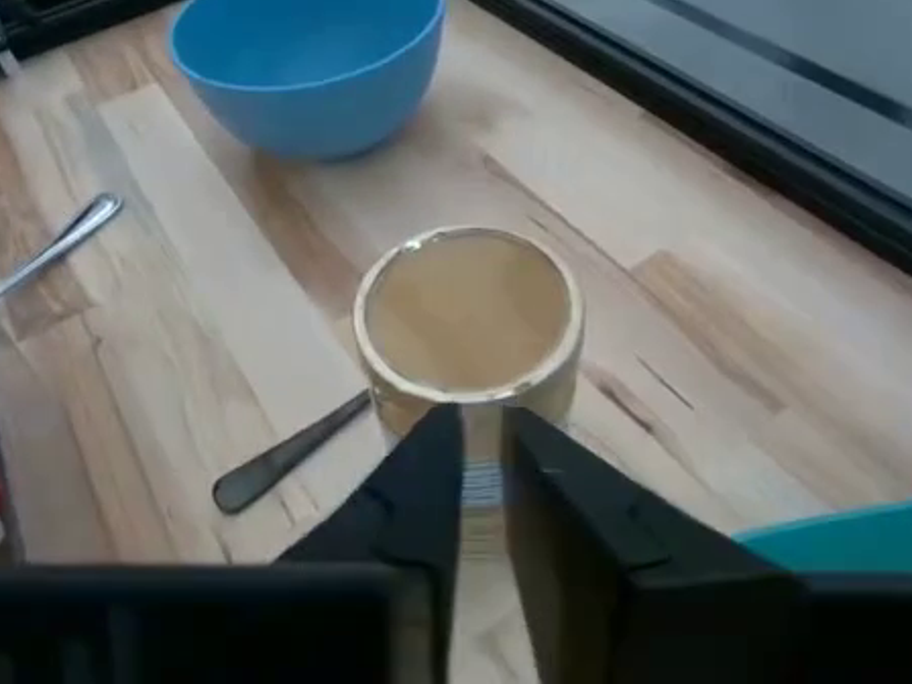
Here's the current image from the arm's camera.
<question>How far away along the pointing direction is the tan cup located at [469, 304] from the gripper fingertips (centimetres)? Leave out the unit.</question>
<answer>7.8</answer>
